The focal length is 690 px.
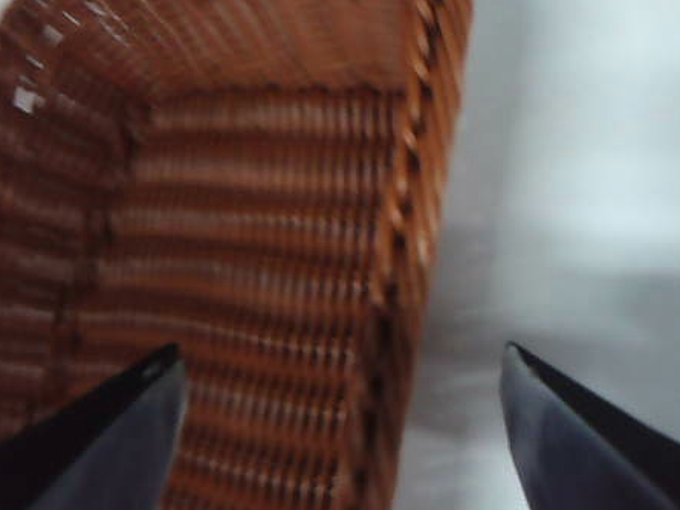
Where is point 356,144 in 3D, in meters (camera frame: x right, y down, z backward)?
(0.006, -0.040, -0.247)

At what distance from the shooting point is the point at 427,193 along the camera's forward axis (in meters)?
0.183

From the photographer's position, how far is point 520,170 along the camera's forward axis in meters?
0.229

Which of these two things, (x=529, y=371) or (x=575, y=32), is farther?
(x=575, y=32)

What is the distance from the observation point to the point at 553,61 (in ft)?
0.757

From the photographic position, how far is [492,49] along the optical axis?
0.794ft

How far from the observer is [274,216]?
0.834ft

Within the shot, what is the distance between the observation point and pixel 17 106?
0.270m

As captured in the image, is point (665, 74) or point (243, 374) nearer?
point (665, 74)

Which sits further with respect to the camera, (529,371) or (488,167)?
(488,167)

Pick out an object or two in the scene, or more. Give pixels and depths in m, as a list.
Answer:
- basket [240, 217]: 0.260 m

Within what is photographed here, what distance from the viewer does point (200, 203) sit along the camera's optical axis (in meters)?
0.270

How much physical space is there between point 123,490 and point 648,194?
0.172m

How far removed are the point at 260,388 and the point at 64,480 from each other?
15.7cm

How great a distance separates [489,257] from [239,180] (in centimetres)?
10.0

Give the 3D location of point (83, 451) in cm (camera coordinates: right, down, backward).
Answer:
(-3.3, 2.5, -9.1)

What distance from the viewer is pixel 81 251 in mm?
287

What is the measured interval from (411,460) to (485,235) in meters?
0.078
